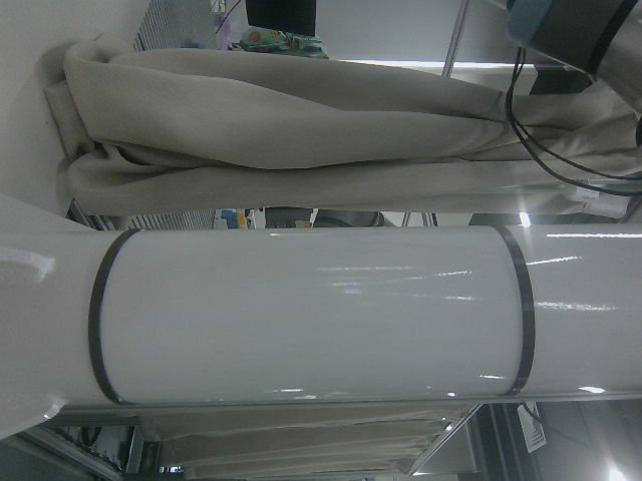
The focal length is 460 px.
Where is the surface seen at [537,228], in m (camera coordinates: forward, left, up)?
(0.324, -0.149, 0.007)

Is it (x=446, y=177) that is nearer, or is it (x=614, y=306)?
(x=614, y=306)

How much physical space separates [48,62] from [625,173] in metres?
0.802

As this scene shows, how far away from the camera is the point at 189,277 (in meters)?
0.287

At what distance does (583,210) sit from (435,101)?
29.6 cm

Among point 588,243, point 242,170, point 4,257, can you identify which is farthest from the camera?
point 242,170

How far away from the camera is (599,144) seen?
68.6 cm

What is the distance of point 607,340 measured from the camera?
0.929 ft

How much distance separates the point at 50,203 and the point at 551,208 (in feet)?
2.352

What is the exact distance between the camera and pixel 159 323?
0.276 metres

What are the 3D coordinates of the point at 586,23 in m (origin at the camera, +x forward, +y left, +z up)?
(0.568, -0.325, 0.266)

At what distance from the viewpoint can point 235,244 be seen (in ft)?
1.018

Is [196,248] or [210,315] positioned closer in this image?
[210,315]

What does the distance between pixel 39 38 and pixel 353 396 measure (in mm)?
565

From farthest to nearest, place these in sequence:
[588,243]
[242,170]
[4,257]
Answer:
[242,170]
[588,243]
[4,257]

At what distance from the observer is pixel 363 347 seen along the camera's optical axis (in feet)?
0.924

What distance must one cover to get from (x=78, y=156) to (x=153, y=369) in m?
0.464

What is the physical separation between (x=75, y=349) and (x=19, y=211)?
0.164 meters

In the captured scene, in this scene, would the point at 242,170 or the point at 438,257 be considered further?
the point at 242,170

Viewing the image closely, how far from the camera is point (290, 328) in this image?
0.919 feet

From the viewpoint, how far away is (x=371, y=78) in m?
0.678

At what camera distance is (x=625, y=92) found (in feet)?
1.906

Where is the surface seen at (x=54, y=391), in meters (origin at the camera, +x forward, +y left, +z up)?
(0.287, 0.167, -0.095)
